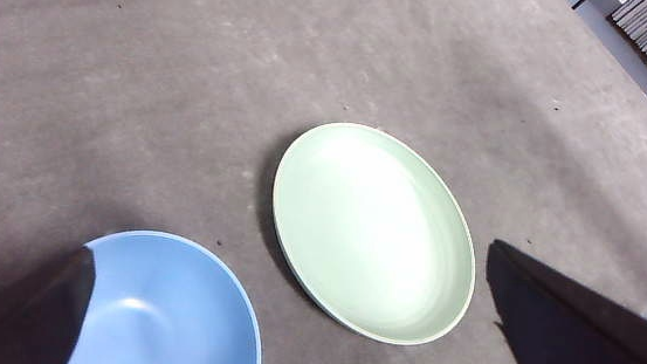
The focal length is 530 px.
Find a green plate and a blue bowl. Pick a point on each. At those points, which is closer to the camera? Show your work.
Green plate: at (373, 234), depth: about 46.9 cm
Blue bowl: at (169, 337), depth: about 34.5 cm
Compare the depths: 34.5 < 46.9
Answer: blue bowl
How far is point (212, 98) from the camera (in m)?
0.48
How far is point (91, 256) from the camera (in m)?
0.12
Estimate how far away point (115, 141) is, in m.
0.41
